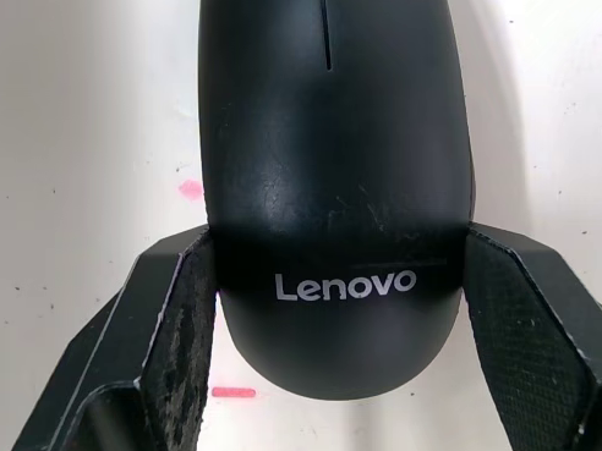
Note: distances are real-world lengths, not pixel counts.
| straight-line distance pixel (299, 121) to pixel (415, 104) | 2.2 centimetres |
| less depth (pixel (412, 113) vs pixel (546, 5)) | Pixel (412, 113) |
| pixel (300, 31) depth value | 9.0 centimetres |
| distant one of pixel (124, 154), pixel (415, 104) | Pixel (124, 154) |
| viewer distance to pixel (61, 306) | 12.4 centimetres |
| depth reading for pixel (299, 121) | 8.7 centimetres |
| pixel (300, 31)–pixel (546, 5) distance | 7.0 centimetres |
